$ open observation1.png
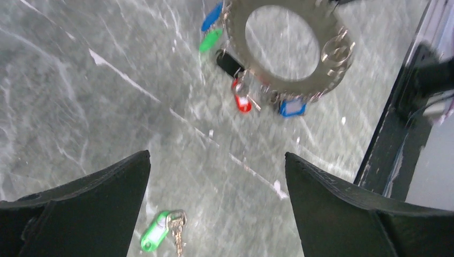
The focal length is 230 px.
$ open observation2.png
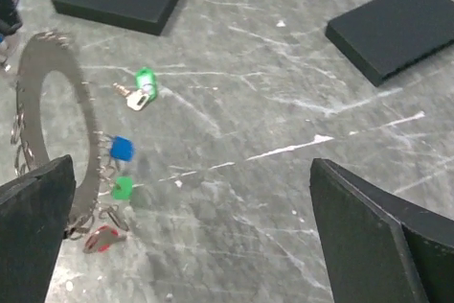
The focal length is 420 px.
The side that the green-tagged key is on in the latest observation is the left.
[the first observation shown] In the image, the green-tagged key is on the left.
